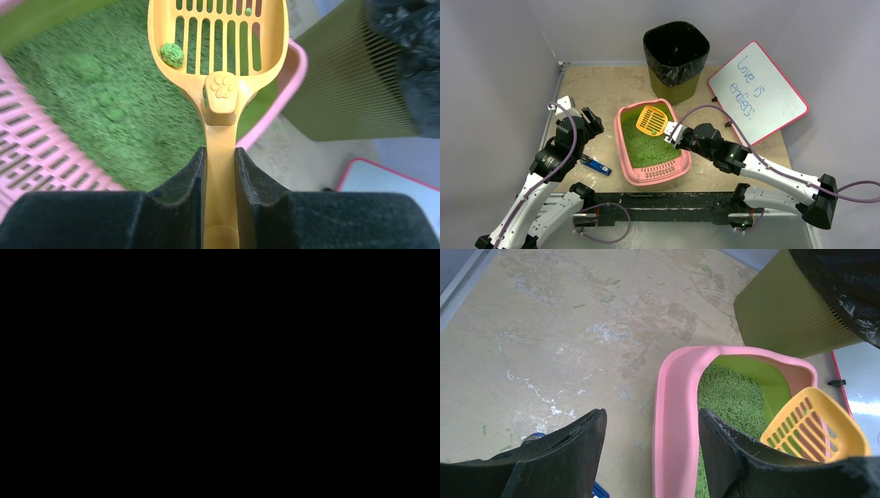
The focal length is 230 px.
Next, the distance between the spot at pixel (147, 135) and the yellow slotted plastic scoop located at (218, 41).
17 cm

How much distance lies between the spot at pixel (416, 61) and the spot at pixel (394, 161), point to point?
52 cm

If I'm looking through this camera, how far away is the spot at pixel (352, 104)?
33 cm

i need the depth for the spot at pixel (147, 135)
30 cm

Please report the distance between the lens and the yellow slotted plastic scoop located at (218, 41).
19 cm

